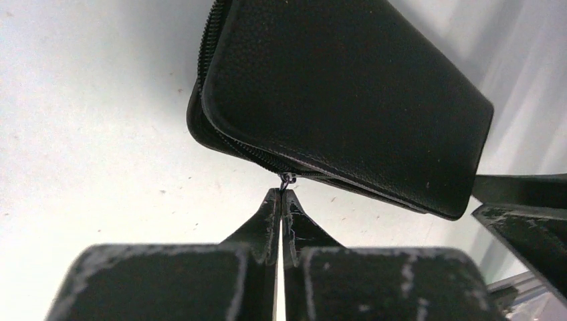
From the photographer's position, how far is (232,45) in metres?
0.109

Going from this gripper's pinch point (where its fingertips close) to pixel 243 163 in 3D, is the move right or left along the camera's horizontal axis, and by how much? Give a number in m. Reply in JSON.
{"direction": "left", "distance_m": 0.023}

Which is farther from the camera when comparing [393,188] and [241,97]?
[393,188]

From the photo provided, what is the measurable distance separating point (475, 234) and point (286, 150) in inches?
12.70

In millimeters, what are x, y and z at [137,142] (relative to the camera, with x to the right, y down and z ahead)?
(-73, -9, 140)

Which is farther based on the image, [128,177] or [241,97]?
[128,177]

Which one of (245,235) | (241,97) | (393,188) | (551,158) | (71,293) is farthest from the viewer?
(551,158)

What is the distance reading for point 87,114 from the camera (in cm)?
12.7

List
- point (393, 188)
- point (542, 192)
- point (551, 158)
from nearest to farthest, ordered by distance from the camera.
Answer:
point (393, 188), point (542, 192), point (551, 158)

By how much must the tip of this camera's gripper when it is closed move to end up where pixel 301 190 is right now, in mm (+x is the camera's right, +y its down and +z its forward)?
(13, 1, 47)

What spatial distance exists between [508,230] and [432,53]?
0.124m

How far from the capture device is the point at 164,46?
0.131 metres

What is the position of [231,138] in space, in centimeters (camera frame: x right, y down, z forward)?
(-2.3, -0.9, 12.3)

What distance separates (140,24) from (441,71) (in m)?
0.173

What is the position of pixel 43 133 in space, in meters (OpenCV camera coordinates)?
(-0.104, -0.012, 0.123)

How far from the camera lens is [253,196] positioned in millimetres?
182

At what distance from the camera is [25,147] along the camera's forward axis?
0.121 meters

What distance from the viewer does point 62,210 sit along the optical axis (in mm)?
136

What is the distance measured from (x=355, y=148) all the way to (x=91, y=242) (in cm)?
14.4

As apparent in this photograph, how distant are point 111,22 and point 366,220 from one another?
0.697ft

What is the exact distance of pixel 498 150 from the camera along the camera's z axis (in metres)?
0.293

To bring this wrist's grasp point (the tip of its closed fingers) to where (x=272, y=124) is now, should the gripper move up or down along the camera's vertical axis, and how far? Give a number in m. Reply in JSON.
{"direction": "up", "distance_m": 0.034}

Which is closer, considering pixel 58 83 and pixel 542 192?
pixel 58 83

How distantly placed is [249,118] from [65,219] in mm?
106

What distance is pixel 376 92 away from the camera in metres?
0.151

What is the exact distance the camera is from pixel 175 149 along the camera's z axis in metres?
0.149

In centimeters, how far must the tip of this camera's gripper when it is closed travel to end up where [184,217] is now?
6.1
